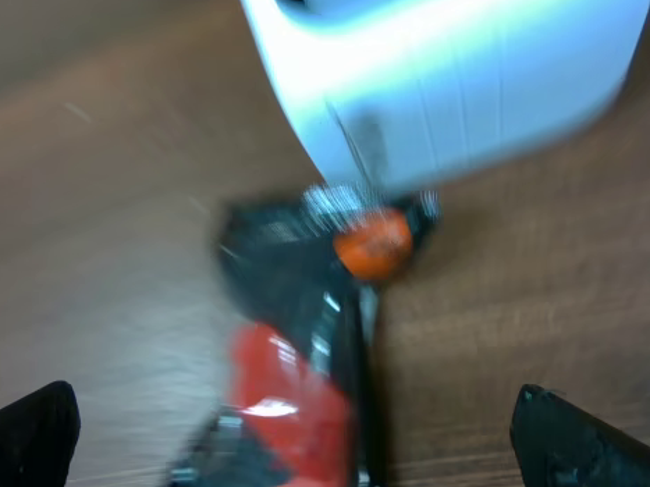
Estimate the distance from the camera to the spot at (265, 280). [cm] 13.9 cm
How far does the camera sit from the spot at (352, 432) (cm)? 13.3 cm
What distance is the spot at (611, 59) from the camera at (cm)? 12.1 cm
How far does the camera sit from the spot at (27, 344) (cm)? 19.6 cm
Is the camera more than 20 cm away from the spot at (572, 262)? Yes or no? no
